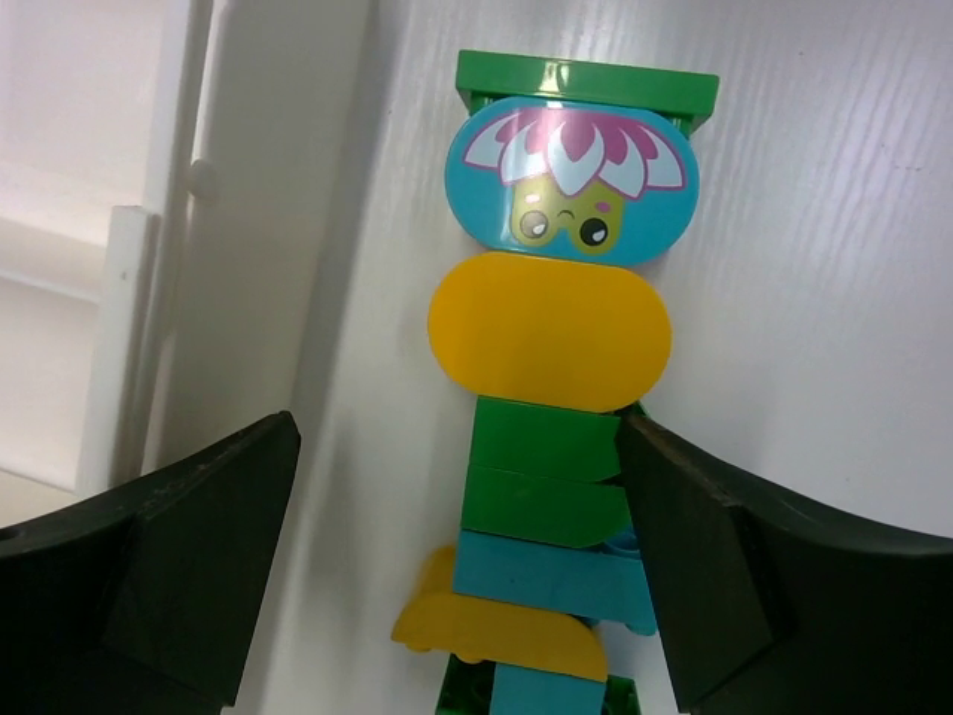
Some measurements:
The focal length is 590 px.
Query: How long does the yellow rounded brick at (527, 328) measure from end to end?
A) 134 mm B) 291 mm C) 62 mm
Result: C
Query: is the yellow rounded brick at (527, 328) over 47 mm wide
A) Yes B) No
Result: B
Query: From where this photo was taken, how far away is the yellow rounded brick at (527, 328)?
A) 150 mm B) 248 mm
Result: A
